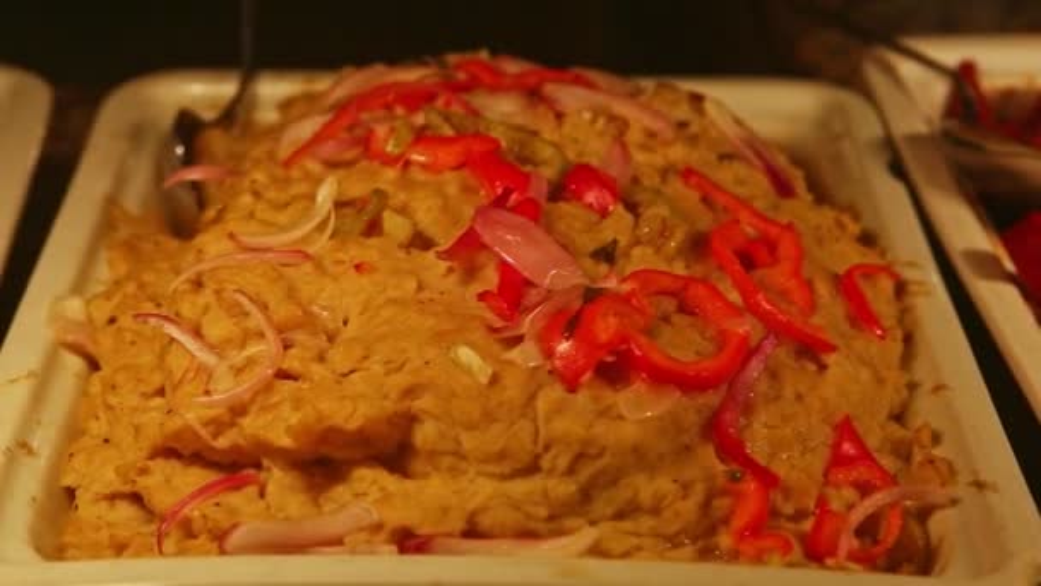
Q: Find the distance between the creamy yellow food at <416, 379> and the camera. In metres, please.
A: About 0.581 metres.
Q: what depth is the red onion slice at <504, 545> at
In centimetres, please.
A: Maybe 56.7 centimetres.
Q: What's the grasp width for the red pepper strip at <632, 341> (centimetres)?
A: Best guess: 3.2 centimetres.
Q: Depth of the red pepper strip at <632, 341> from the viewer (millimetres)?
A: Roughly 588 millimetres from the viewpoint.
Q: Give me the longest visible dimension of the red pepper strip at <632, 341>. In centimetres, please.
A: Probably 6.2 centimetres.
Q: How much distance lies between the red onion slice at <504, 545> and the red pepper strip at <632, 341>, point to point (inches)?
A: Estimated: 2.9 inches.
